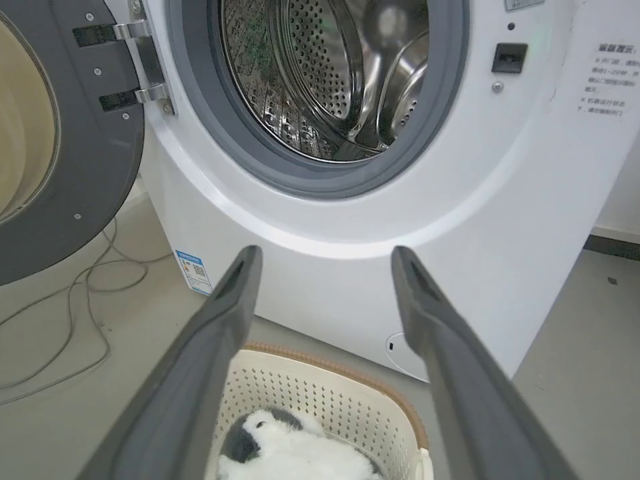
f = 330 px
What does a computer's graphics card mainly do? It does the calculations needed to draw images and video on the screen.
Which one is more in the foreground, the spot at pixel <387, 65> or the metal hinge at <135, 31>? The metal hinge at <135, 31>
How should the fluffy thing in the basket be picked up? Grip it gently by its soft body and lift it straight up so it doesn't snag on the basket.
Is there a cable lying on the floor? Yes, a thin grey cable lies in loose loops on the floor at the left.
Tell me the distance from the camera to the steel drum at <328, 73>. 27.5 inches
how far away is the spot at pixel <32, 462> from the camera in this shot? 18.7 inches
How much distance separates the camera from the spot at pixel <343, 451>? 14.3 inches
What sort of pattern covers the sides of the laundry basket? The cream sides are covered in rows of small holes.
